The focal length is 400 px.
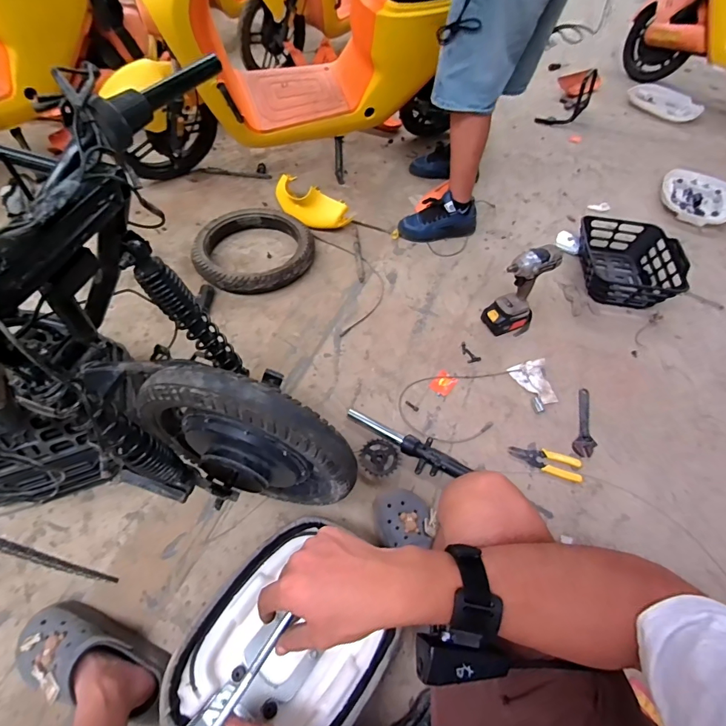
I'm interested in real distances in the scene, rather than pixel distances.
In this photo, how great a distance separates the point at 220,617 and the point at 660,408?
43.28 inches

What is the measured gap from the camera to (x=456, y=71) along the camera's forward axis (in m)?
1.042

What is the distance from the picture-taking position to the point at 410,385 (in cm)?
102.3

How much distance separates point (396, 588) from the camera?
305 millimetres

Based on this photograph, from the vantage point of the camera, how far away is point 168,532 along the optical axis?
31.19 inches

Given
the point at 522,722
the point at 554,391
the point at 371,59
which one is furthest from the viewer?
the point at 371,59

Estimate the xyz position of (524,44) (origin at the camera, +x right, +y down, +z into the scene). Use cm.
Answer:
(42.1, -83.0, 104.1)

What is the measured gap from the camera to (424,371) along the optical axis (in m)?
1.050

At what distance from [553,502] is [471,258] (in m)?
0.808

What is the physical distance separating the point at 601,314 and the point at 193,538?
125.6 centimetres

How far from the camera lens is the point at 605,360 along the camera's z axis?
1.132 metres

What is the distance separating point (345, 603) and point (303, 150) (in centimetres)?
181.0

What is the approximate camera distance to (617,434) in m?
0.976

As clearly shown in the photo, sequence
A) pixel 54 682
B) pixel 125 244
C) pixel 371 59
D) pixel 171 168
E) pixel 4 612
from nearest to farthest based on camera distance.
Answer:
pixel 125 244 < pixel 54 682 < pixel 4 612 < pixel 371 59 < pixel 171 168

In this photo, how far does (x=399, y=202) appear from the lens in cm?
150.9

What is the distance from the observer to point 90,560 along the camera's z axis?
29.88 inches

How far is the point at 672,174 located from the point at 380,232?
4.480 ft

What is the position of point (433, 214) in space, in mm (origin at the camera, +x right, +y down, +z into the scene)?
(234, -491, 1324)

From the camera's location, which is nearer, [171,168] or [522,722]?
[522,722]

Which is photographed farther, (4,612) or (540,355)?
(540,355)

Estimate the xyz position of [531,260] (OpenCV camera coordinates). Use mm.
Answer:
(405, -246, 962)

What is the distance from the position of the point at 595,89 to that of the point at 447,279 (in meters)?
1.802

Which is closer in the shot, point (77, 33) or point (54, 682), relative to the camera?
point (54, 682)
